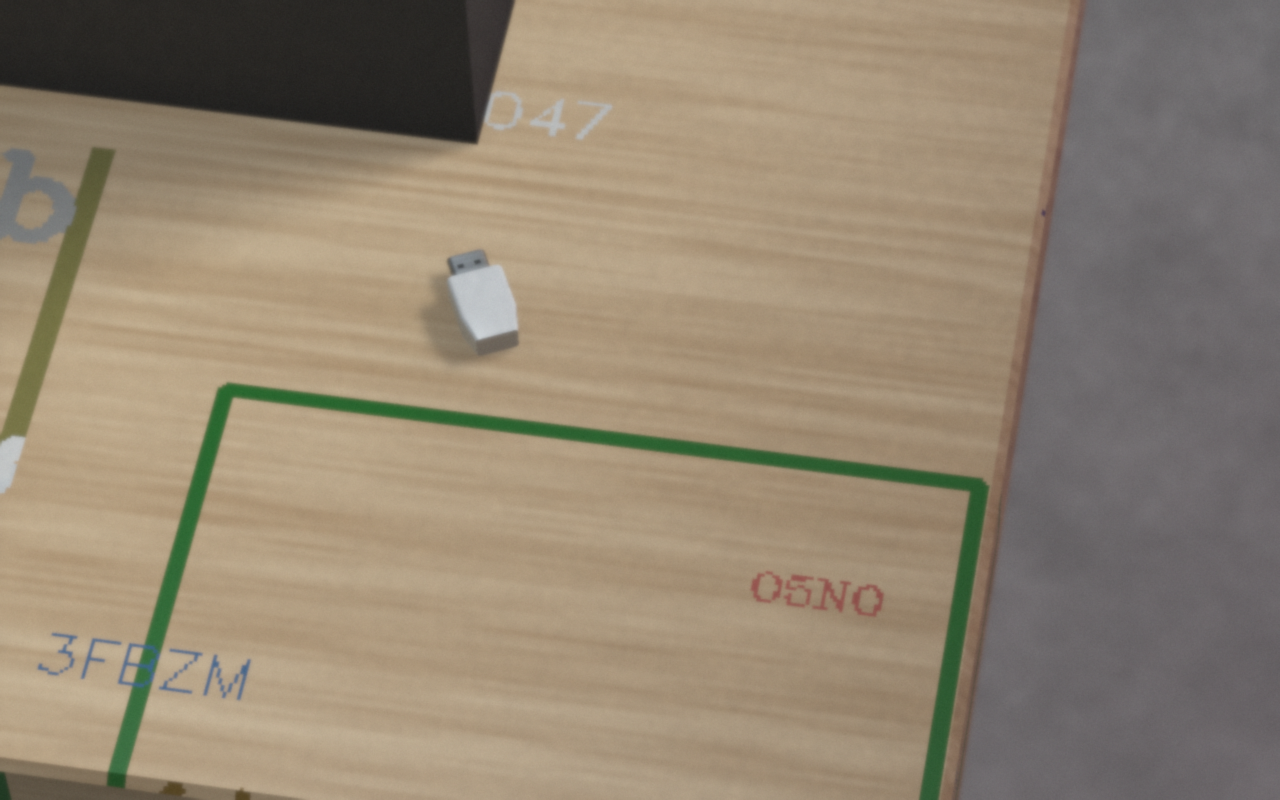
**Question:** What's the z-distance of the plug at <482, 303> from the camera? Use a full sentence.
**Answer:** The distance between the lens and the plug at <482, 303> is 966 mm.

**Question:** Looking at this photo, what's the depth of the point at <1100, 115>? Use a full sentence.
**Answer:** The point at <1100, 115> has a depth from the camera of 2024 mm.

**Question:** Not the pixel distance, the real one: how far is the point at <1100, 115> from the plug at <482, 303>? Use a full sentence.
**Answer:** In the real scene, the point at <1100, 115> and the plug at <482, 303> are separated by 1087 mm, point to point.

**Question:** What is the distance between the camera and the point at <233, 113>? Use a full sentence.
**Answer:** From where the picture was taken, the point at <233, 113> is about 1008 mm away.

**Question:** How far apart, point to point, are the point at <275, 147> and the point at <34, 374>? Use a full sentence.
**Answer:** The real-world distance between the point at <275, 147> and the point at <34, 374> is approximately 76 mm.

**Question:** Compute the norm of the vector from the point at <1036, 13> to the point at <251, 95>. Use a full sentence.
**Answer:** The segment joining the point at <1036, 13> and the point at <251, 95> has a length of 171 mm.

